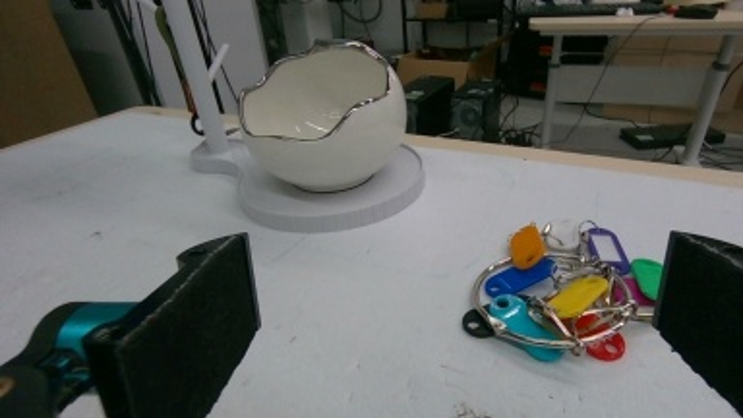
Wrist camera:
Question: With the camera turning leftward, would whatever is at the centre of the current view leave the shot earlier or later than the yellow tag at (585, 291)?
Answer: Later

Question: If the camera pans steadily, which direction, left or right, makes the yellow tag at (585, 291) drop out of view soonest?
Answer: Left

